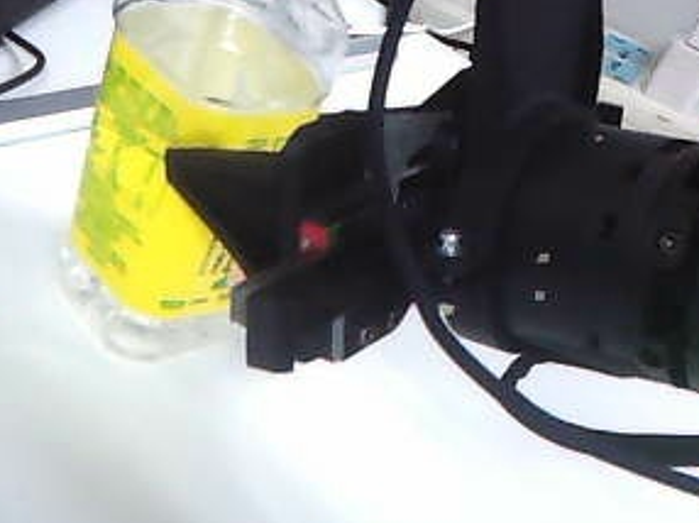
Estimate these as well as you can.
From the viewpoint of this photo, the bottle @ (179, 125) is 30.7 centimetres away.
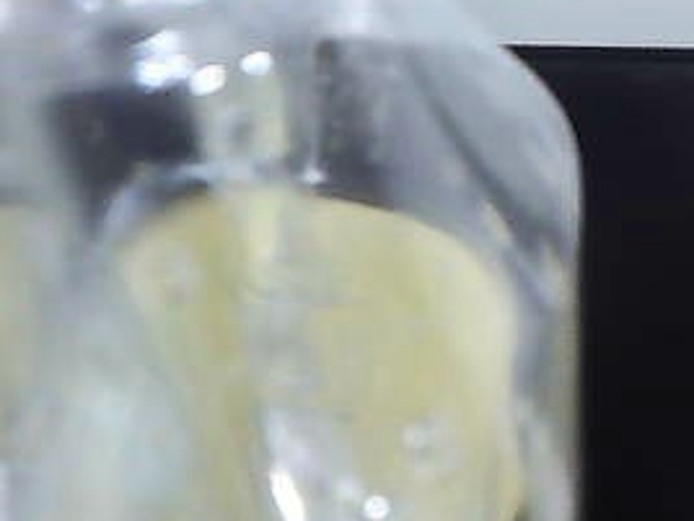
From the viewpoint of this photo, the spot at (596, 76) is 22.8 centimetres away.
